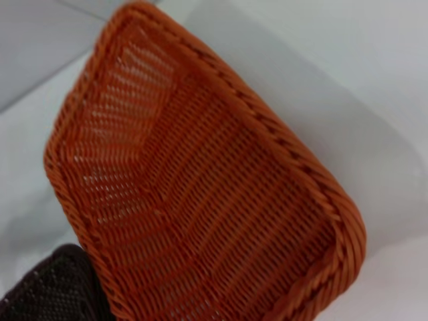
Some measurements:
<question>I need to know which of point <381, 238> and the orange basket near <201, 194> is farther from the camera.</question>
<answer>orange basket near <201, 194></answer>
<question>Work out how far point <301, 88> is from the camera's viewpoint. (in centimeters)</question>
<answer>40.9</answer>
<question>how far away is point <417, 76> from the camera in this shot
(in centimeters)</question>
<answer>34.5</answer>
